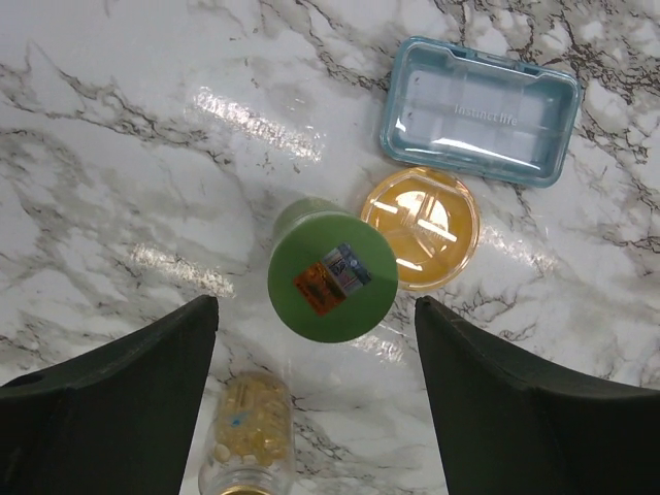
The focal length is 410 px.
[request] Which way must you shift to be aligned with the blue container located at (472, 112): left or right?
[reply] right
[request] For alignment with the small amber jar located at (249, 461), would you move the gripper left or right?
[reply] left
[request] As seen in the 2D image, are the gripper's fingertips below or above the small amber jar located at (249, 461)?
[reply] above
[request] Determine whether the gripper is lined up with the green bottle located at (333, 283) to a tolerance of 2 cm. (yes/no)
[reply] yes
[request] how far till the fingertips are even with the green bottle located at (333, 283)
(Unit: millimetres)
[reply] approx. 6 mm
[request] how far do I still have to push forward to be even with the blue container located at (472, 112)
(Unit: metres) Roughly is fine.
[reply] approx. 0.14 m
